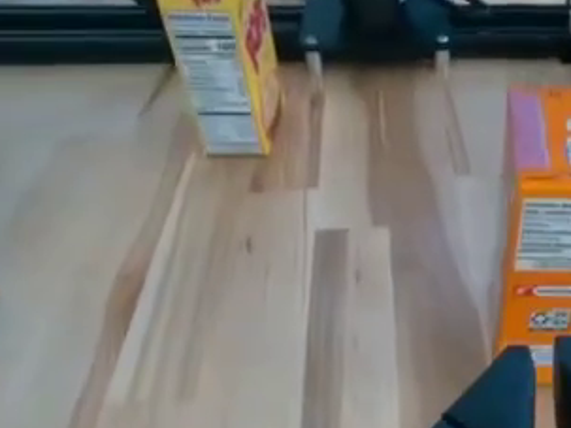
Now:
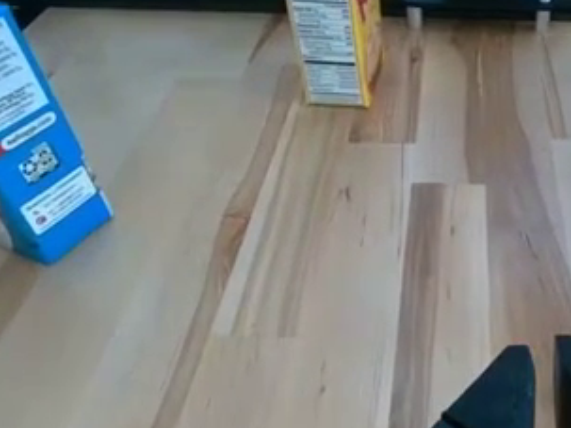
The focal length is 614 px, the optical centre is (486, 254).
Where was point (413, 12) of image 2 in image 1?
[312, 57]
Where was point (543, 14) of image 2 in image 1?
[442, 53]
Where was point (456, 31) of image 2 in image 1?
[356, 74]
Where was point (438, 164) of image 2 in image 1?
[341, 210]
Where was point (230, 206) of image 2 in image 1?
[123, 267]
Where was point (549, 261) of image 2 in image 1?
[455, 298]
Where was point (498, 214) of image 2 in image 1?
[403, 255]
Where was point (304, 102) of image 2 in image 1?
[201, 154]
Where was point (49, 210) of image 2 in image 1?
out of view
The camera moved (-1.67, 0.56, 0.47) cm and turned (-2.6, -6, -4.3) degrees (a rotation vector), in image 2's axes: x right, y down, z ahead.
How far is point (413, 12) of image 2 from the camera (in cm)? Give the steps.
Same point in image 1: (312, 57)
Lens distortion: small
Without the rotation = (312, 57) rotated by (2.6, 6, 4.3) degrees = (393, 21)
Shift in x = 393 − 413 = -20 px
Pixels from centre = 393 − 486 = -93 px
Depth = (focal length × move right − pixels from centre × move ahead) ÷ shift = (614 × (-1.67) − (-93) × 0.47) ÷ (-20) = (-1025.38 − (-43.71)) ÷ (-20) = -981.67 ÷ (-20) = 49.1 cm
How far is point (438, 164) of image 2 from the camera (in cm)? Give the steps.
Same point in image 1: (341, 210)
Lens distortion: small
Without the rotation = (341, 210) rotated by (2.6, 6, 4.3) degrees = (412, 175)
Shift in x = 412 − 438 = -26 px
Pixels from centre = 412 − 486 = -74 px
Depth = (focal length × move right − pixels from centre × move ahead) ÷ shift = (614 × (-1.67) − (-74) × 0.47) ÷ (-26) = (-1025.38 − (-34.78)) ÷ (-26) = -990.6 ÷ (-26) = 38.1 cm
